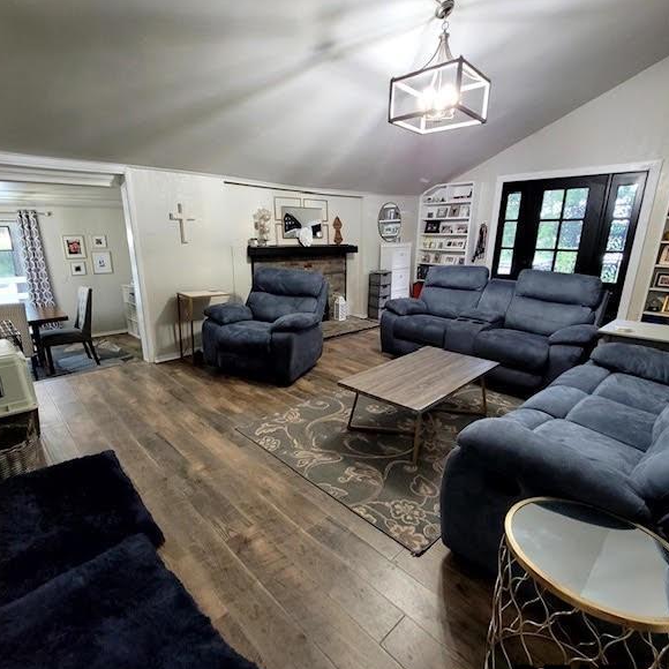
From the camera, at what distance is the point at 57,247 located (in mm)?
5370

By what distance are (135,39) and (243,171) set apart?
6.37 ft

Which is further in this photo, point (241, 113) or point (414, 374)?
point (241, 113)

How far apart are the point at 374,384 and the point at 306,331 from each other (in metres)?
1.21

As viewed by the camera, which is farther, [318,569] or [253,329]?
[253,329]

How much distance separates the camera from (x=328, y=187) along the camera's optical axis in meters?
5.15

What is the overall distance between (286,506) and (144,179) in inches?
132

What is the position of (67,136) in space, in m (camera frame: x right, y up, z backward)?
(-2.09, 1.55, -2.84)

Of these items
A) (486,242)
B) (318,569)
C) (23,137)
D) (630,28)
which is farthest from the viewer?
(486,242)

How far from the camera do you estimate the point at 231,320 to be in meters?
3.71

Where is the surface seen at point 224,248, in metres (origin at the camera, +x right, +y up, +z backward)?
(-1.29, 1.01, -4.32)

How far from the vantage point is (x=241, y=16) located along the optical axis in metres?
2.24

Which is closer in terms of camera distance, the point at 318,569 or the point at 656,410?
the point at 318,569

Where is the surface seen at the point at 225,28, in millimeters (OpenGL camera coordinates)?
(-681, 1909, -2287)

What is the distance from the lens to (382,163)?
4812 millimetres

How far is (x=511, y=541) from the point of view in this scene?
3.49ft

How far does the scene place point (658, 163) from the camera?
414 centimetres

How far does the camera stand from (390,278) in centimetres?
581

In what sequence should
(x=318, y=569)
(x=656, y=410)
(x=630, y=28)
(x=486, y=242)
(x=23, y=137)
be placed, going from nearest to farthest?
(x=318, y=569) → (x=656, y=410) → (x=23, y=137) → (x=630, y=28) → (x=486, y=242)

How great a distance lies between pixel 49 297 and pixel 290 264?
3606mm

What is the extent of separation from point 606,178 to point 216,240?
4.61 m

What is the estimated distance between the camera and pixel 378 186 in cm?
551

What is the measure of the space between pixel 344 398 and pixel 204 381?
135 centimetres
